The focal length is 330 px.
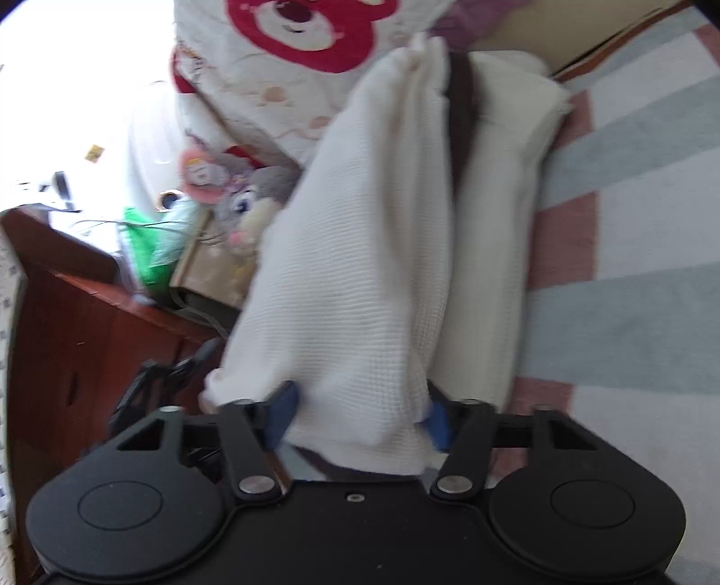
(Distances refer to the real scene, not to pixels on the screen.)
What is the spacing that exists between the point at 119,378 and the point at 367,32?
614mm

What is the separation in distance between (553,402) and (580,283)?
7.2cm

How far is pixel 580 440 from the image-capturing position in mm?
65

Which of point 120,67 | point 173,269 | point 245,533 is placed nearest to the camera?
point 245,533

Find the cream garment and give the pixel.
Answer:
[368,269]

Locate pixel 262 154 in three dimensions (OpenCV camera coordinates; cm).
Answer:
(-20.7, -33.7, 65.7)

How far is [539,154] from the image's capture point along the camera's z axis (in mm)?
233

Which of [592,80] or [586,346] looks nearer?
[586,346]

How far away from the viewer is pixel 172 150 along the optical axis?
0.897m

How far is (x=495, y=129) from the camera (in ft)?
0.730

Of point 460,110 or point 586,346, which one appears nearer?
point 586,346

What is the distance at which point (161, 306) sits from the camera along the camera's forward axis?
2.316ft

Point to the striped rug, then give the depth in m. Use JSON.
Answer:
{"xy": [630, 224], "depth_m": 0.140}

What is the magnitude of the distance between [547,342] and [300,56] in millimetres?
469

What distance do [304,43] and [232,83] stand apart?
196mm

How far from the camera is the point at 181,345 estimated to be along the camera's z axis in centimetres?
47.8

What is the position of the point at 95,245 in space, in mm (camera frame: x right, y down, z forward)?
(-629, -152, 612)

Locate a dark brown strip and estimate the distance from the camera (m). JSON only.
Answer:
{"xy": [463, 104], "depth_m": 0.220}

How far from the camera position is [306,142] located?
0.463 m

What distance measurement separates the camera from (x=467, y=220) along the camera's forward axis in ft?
0.661
